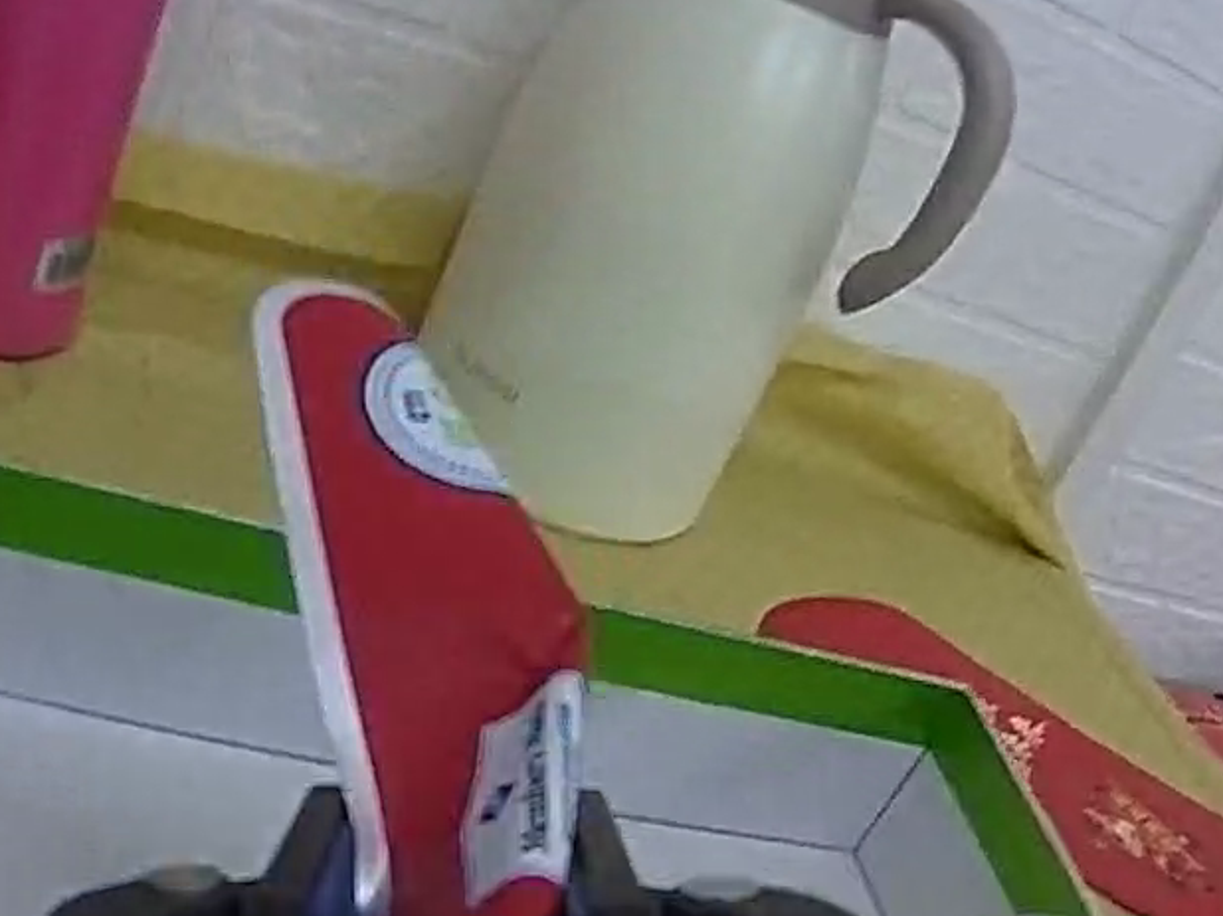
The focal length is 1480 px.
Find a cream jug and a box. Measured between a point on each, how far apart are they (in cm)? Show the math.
Cream jug: pixel (661, 202), depth ≈ 49.9 cm
Box: pixel (111, 685), depth ≈ 35.8 cm
Offset across the image ≈ 21.0 cm
Depth offset = 49.9 - 35.8 = 14.1 cm
Total distance = √(offset across the image² + depth offset²) = √(21.0² + 14.1²) = 25.3 cm
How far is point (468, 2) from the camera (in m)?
0.561
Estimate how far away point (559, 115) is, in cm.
50.9
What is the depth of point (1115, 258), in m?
0.695
